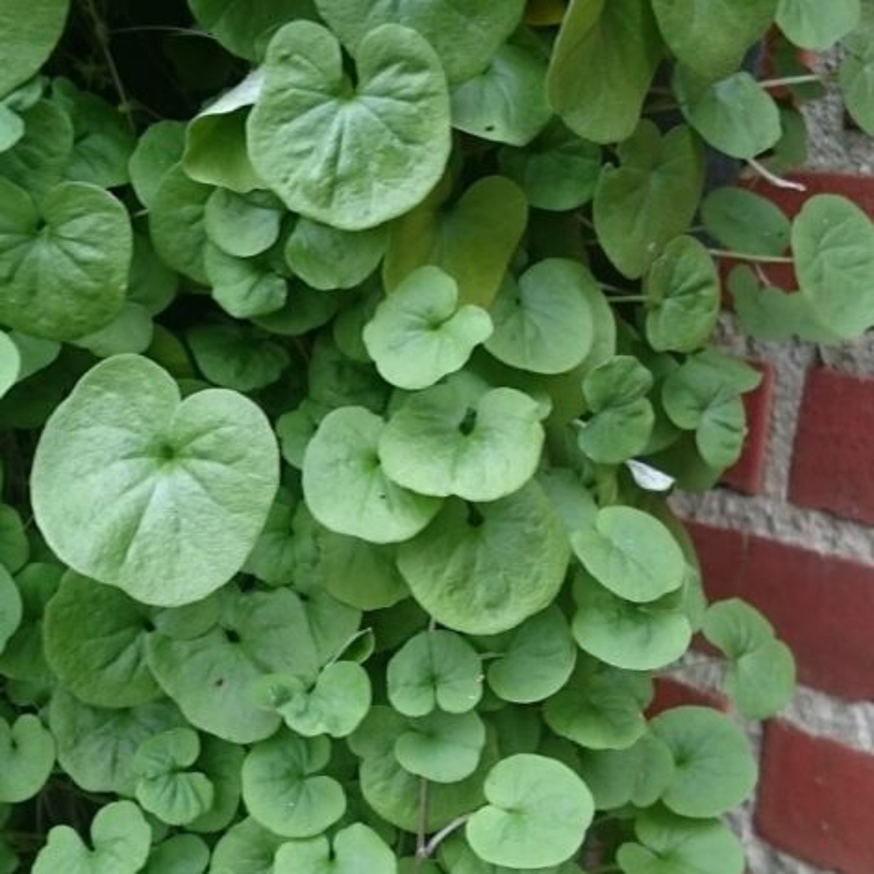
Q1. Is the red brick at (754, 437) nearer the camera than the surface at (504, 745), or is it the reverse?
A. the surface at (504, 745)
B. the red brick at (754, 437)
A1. A. the surface at (504, 745)

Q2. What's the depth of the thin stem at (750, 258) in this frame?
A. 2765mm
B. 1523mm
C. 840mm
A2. C. 840mm

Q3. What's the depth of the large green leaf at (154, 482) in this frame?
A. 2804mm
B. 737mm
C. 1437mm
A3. B. 737mm

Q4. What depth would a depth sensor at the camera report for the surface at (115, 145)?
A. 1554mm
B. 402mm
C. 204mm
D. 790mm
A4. D. 790mm

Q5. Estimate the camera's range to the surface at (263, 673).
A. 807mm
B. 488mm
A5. A. 807mm

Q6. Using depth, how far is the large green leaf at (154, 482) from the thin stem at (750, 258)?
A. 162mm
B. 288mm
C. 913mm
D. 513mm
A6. B. 288mm

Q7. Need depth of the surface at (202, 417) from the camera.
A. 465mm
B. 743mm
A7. B. 743mm

